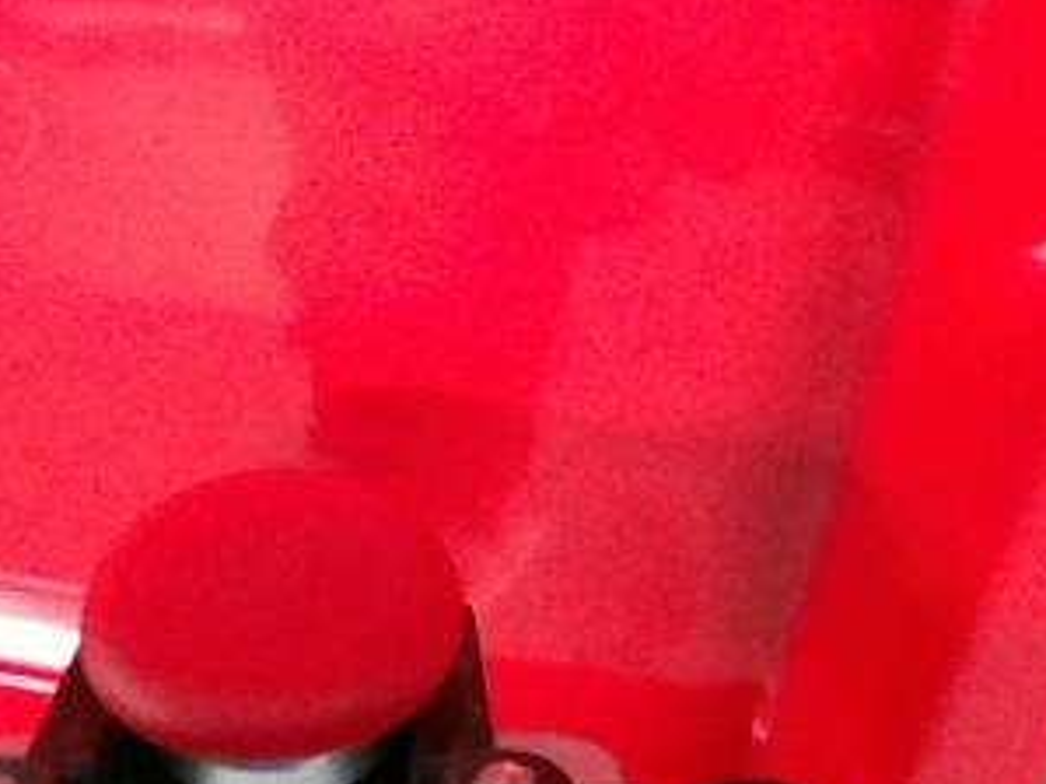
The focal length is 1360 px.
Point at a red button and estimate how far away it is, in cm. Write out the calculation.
Position in the image: (278, 617)
Endpoints: (85, 614), (463, 614)
Size in pixels = 463 - 85 = 378 px
Physical size ~ 3.7 cm
Distance = focal length * physical size / size in pixels = 1360 * 3.7 / 378 = 13.3 cm
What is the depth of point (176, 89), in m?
0.157
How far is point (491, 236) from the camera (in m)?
0.159
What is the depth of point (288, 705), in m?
0.124
